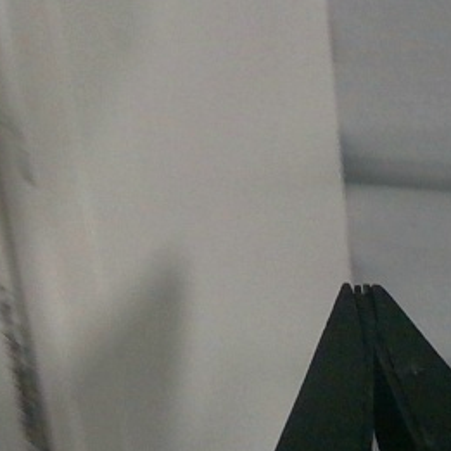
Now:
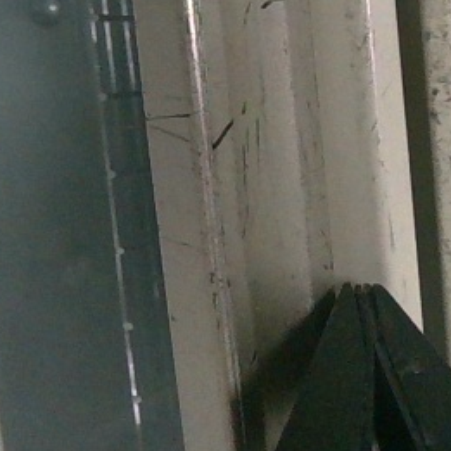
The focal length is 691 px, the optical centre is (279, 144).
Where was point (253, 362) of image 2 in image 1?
moved
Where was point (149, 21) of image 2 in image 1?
moved
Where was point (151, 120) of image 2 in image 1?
moved
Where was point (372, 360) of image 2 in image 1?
on the gripper
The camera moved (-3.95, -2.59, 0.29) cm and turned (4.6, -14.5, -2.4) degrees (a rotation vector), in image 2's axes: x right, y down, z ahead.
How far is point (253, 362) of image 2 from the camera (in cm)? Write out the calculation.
Match in image 1: it moved, so can't triangulate
Depth: about 9.0 cm
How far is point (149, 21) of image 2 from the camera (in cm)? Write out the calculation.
Match in image 1: it moved, so can't triangulate
Depth: about 8.6 cm
